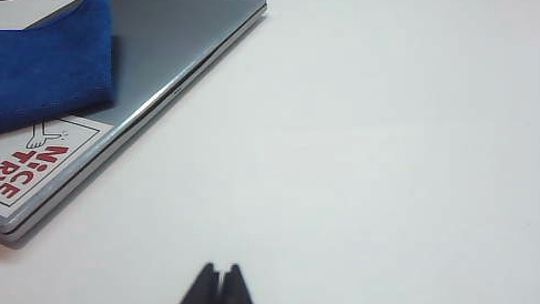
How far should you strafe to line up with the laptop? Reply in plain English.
Roughly 92 mm left.
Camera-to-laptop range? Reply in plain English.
477 mm or so.
